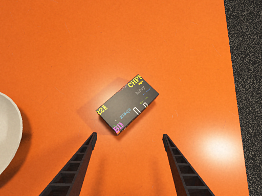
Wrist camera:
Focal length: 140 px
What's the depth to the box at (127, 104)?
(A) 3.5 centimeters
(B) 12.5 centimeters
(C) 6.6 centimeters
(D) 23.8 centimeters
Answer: D
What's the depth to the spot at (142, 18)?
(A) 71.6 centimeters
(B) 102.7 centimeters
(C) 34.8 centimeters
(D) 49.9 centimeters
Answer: C
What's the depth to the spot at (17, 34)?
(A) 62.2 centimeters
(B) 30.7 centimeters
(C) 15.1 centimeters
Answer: B
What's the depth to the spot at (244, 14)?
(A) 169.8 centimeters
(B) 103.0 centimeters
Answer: A
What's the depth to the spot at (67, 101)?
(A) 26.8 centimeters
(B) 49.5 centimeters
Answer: A
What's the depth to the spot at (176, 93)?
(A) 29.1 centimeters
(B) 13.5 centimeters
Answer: A
